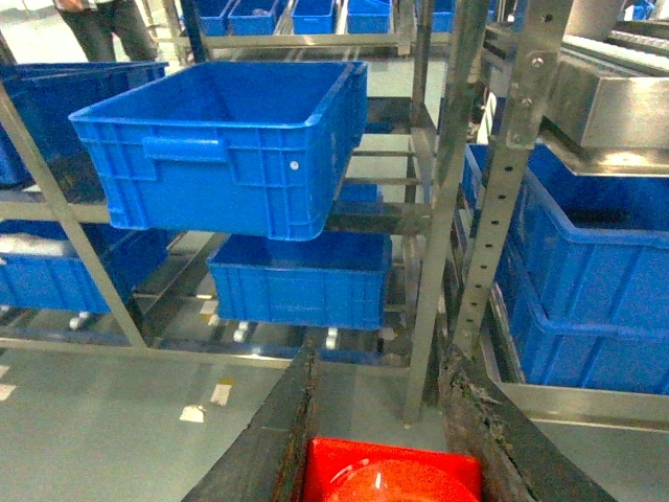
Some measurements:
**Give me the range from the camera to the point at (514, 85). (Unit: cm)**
56.2cm

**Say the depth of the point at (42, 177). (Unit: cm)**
70.6cm

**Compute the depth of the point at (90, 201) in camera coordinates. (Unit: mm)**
746mm

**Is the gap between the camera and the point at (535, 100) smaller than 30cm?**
nope

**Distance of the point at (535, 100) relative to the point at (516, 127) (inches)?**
1.7in

